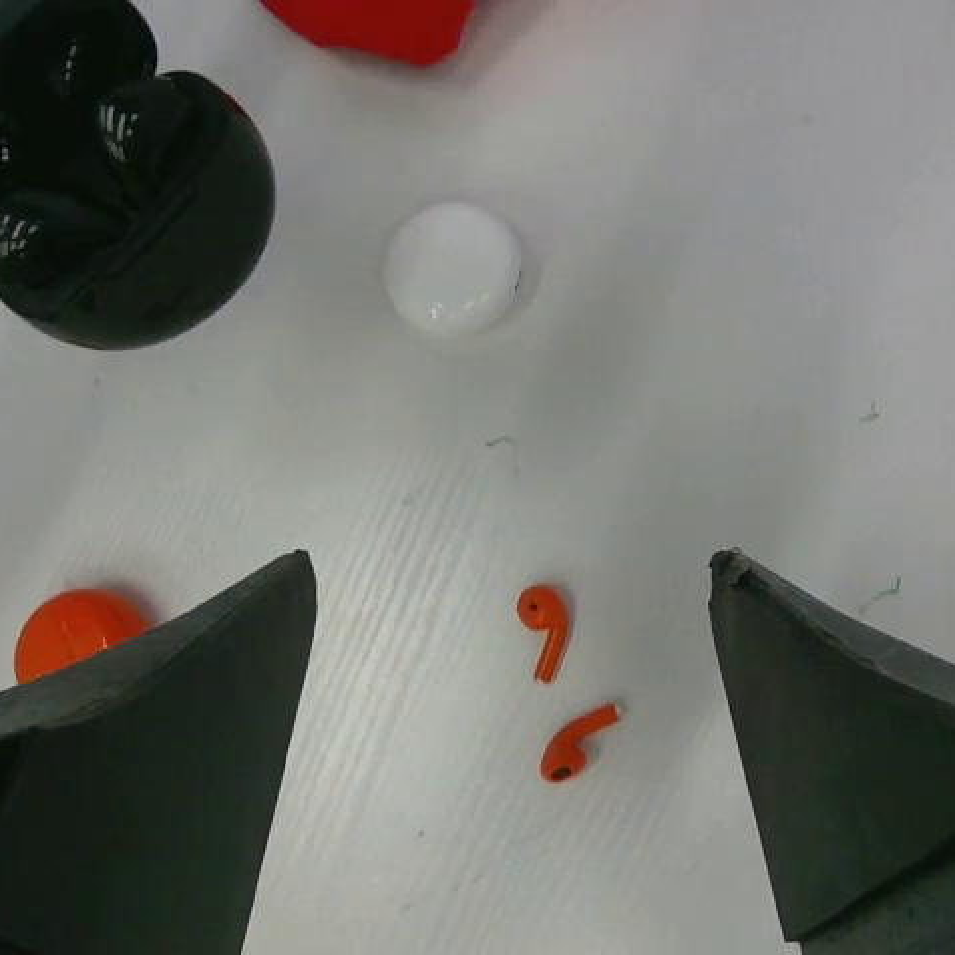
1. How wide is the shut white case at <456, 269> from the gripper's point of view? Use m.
0.050 metres.
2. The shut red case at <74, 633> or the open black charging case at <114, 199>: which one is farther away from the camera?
The shut red case.
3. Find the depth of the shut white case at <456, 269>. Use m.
0.267 metres.
